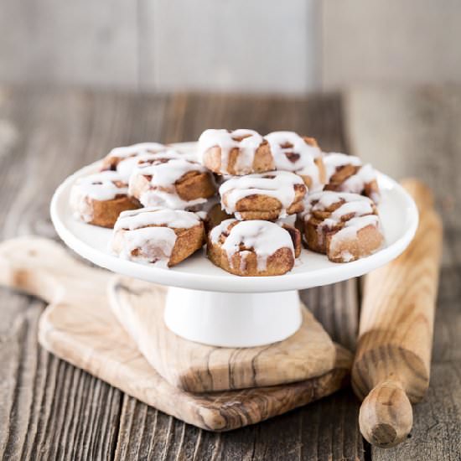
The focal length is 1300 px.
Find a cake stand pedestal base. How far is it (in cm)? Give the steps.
Location: (233, 317)
Edges: (164, 315), (300, 318)
Size in pixels = √((300 − 164)² + (318 − 315)²) = 136 px
True size ≈ 10.5 cm
Distance from the camera = focal length × true size / size in pixels = 1300 × 10.5 / 136 = 100.4 cm
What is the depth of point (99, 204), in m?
0.98
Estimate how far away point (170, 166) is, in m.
0.96
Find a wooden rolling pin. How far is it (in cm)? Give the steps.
Location: (397, 330)
Edges: (377, 443), (425, 187)
Size in pixels = √((425 − 377)² + (443 − 187)²) = 260 px
True size ≈ 20.2 cm
Distance from the camera = focal length × true size / size in pixels = 1300 × 20.2 / 260 = 101.0 cm
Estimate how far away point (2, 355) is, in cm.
105.9
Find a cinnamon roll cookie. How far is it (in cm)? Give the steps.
Location: (157, 235)
Edges: (112, 237), (204, 234)
Size in pixels = √((204 − 112)² + (237 − 234)²) = 92 px
True size ≈ 6.5 cm
Distance from the camera = focal length × true size / size in pixels = 1300 × 6.5 / 92 = 91.8 cm
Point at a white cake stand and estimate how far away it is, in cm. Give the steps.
Location: (232, 294)
Edges: (66, 244), (406, 246)
Size in pixels = √((406 − 66)² + (246 − 244)²) = 340 px
True size ≈ 26.0 cm
Distance from the camera = focal length × true size / size in pixels = 1300 × 26.0 / 340 = 99.4 cm
